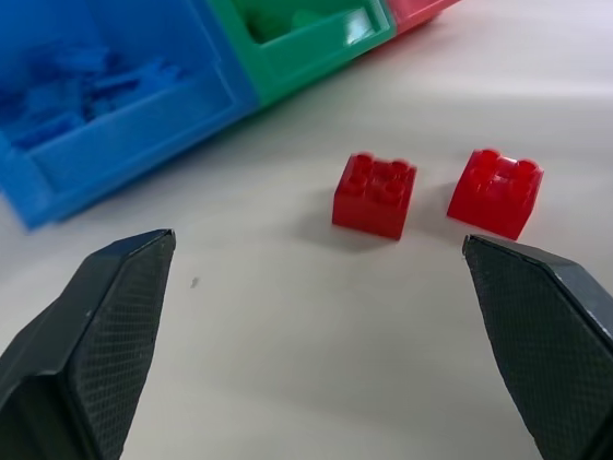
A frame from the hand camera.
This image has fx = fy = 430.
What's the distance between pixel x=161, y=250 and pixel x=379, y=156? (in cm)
17.0 cm
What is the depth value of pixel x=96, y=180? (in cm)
18.0 cm
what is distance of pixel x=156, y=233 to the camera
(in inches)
3.7 in
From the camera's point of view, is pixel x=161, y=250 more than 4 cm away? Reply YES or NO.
YES
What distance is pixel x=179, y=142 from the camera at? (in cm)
20.2 cm
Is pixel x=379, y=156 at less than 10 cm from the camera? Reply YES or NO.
NO
